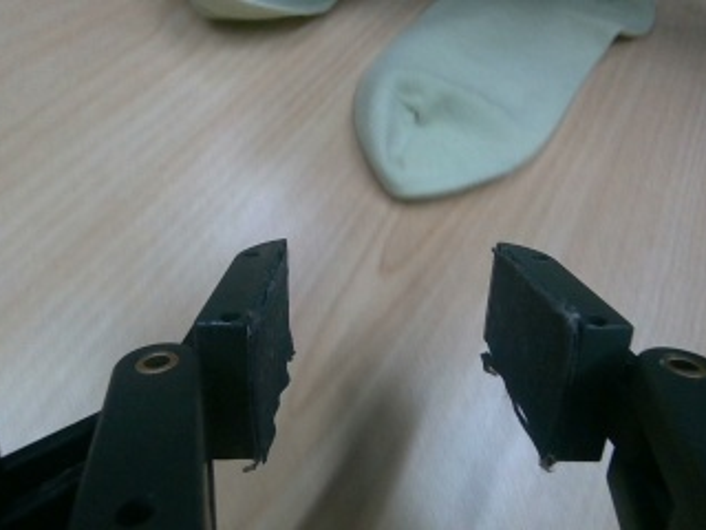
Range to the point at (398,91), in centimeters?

approximately 17.3 cm

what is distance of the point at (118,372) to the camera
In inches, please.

approximately 2.6 in

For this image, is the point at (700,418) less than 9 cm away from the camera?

yep

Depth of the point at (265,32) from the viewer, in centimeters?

approximately 19.9 cm

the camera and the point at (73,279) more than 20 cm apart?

nope

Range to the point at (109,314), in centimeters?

approximately 12.9 cm

